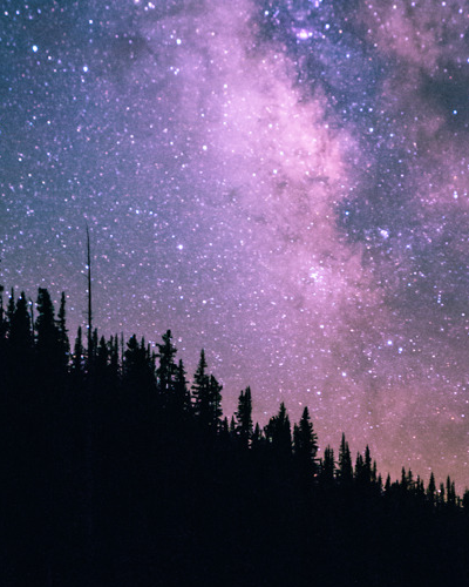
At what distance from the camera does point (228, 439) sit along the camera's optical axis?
226 ft

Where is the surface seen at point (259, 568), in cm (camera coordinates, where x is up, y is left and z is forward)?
(-2004, -182, 5359)

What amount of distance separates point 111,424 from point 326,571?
20500mm

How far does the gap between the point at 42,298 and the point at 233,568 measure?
27.5 m

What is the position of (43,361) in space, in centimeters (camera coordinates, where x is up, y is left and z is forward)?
(-453, 1187, 5030)

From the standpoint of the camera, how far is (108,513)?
49.0 metres

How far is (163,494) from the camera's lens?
5367 centimetres

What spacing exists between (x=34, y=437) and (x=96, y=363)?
56.7 ft

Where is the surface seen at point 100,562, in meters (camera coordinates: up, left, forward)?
(-15.91, 7.78, 44.64)

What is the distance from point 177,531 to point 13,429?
1449cm

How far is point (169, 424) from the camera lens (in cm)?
6012

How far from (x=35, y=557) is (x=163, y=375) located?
1640 inches

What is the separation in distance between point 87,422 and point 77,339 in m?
18.5

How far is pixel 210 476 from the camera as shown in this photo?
58706 mm

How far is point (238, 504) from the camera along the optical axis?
57.9 meters

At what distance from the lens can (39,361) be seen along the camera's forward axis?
4966 cm

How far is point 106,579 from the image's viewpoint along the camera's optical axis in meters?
43.6

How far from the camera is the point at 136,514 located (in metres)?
50.3
